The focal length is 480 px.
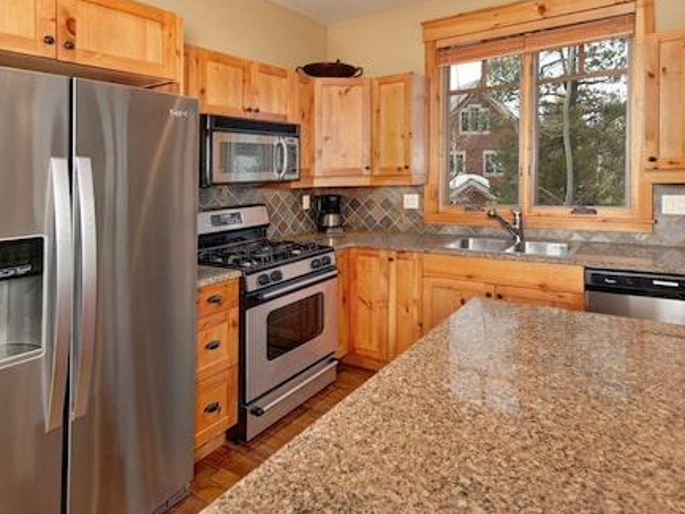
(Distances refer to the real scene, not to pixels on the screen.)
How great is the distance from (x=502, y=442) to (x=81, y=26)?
212 cm

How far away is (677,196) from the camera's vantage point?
106 inches

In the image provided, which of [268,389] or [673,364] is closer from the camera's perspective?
[673,364]

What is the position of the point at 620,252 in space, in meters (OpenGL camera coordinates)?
(1.55, 0.03, -2.62)

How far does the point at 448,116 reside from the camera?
353 cm

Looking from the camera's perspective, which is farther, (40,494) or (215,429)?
(215,429)

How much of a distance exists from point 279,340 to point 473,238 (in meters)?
1.60

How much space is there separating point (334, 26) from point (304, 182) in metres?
1.58

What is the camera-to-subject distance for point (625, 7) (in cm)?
275

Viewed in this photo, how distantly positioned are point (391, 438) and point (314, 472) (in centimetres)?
15

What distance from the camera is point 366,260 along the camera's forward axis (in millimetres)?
3254

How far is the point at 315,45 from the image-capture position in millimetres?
3858

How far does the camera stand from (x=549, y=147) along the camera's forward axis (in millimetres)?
3125

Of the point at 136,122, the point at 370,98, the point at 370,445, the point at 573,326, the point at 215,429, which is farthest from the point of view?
the point at 370,98

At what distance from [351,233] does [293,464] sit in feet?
10.1

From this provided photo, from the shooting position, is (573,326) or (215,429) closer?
(573,326)

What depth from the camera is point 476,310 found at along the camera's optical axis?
156 cm

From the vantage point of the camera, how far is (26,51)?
5.72ft

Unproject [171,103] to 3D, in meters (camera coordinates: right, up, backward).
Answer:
(-0.66, 0.60, -1.83)

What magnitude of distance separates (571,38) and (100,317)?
10.2 ft

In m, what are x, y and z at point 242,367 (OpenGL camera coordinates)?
(-0.50, -0.56, -2.45)

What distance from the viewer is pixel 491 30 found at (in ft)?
10.5

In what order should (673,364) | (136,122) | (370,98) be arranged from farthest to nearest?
1. (370,98)
2. (136,122)
3. (673,364)
